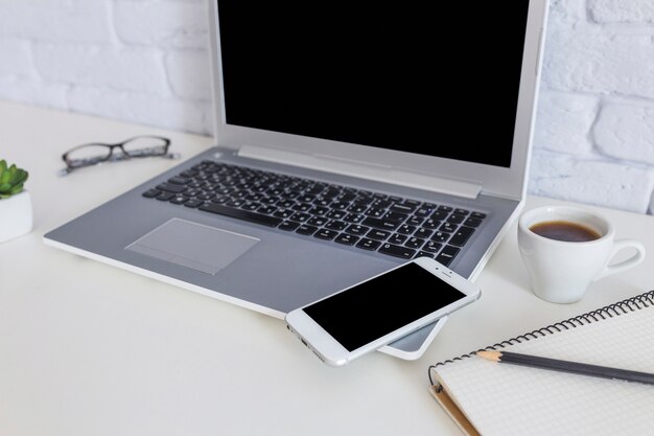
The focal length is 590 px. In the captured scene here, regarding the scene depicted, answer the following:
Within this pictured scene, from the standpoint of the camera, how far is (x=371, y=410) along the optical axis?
0.44 m

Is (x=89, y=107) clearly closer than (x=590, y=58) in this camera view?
No

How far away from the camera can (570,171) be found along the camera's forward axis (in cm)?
76

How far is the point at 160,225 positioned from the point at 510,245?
15.6 inches

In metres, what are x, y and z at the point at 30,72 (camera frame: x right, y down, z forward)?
(-0.60, -0.30, 1.21)

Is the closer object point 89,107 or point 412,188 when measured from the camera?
point 412,188

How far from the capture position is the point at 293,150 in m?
0.82

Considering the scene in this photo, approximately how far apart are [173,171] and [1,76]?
2.26 ft

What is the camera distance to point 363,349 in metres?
0.46

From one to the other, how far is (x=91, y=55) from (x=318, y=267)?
0.76 m

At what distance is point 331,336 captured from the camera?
47cm

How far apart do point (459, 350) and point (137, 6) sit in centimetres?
82

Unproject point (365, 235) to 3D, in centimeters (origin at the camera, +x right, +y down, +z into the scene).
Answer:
(4, 2, 63)

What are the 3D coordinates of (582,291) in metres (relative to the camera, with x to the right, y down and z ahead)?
(0.23, 0.07, 0.55)

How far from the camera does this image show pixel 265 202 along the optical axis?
0.72 meters

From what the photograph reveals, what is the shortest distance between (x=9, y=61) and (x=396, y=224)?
39.0 inches

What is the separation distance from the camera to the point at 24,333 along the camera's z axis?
0.53 meters

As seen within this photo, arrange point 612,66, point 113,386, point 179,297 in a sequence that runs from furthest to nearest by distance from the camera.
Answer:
point 612,66, point 179,297, point 113,386

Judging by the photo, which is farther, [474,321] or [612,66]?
[612,66]

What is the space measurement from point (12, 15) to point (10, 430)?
100 centimetres

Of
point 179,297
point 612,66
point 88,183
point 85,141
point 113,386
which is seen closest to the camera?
point 113,386

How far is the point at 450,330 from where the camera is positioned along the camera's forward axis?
52 centimetres

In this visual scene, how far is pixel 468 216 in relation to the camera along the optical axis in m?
0.66
